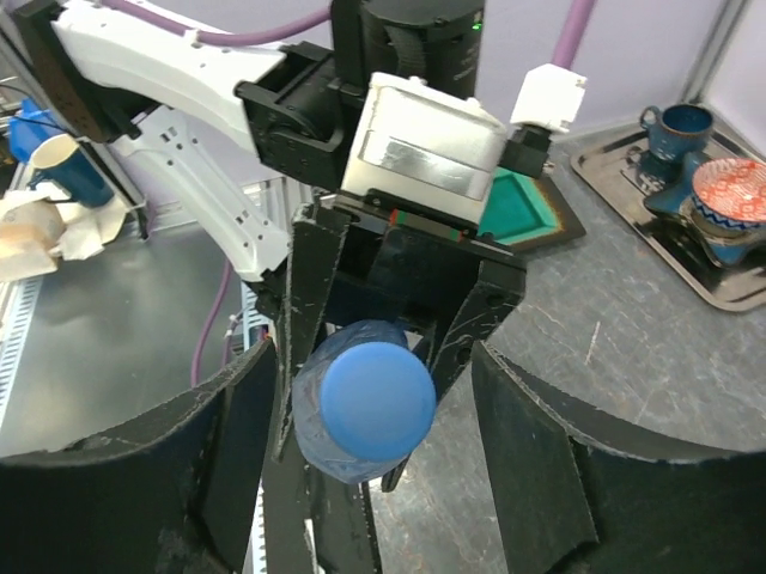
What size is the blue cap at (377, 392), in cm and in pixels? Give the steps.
True size ~ 3.0 cm
Opposite edges: (377, 342), (377, 460)
Size in pixels = 460 - 342 = 118 px
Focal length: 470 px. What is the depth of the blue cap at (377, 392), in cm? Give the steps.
Depth = focal length * true size / size in pixels = 470 * 3.0 / 118 = 11.9 cm
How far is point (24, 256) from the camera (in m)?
0.713
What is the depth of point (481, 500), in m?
0.504
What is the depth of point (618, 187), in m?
0.733
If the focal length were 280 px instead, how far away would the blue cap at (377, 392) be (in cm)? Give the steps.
Depth = focal length * true size / size in pixels = 280 * 3.0 / 118 = 7.1 cm
